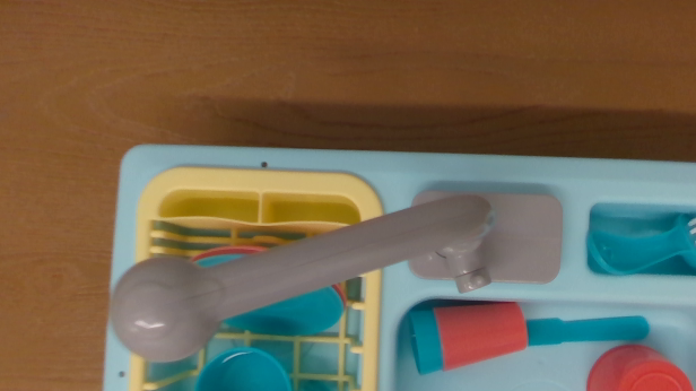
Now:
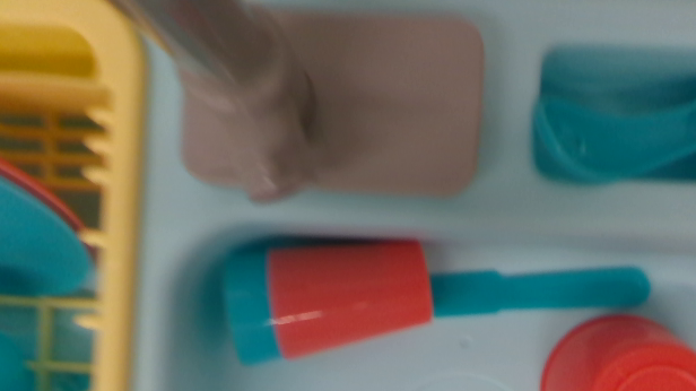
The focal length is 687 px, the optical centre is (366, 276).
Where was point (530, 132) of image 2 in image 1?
[585, 250]
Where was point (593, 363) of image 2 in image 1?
[619, 371]
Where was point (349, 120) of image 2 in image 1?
[496, 248]
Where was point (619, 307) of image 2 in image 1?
[632, 340]
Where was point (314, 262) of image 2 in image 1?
[461, 316]
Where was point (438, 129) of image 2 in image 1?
[541, 251]
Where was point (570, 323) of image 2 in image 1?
[603, 349]
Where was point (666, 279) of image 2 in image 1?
[658, 323]
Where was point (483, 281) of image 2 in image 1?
[551, 325]
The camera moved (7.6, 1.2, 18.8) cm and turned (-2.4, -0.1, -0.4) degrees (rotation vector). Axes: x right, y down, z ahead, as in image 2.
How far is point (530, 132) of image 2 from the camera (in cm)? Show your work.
In image 1: (585, 250)
Lens distortion: small
Without the rotation = (585, 250) rotated by (2.4, 0.1, 0.4) degrees = (587, 223)
Parallax in y = 223 − 132 = 91 px
Pixels from centre = 223 − 276 = -53 px
Depth = (focal length × move down − pixels from centre × move ahead) ÷ parallax = (687 × 1.2 − (-53) × 18.8) ÷ 91 = (824.4 − (-996.4)) ÷ 91 = 1820.8 ÷ 91 = 20.0 cm
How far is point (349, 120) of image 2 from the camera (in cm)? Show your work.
In image 1: (496, 248)
Lens distortion: small
Without the rotation = (496, 248) rotated by (2.4, 0.1, 0.4) degrees = (498, 220)
Parallax in x = 498 − 349 = 149 px
Pixels from centre = 498 − 366 = 132 px
Depth = (focal length × move right − pixels from centre × move ahead) ÷ parallax = (687 × 7.6 − 132 × 18.8) ÷ 149 = (5221.2 − 2481.6) ÷ 149 = 2739.6 ÷ 149 = 18.4 cm
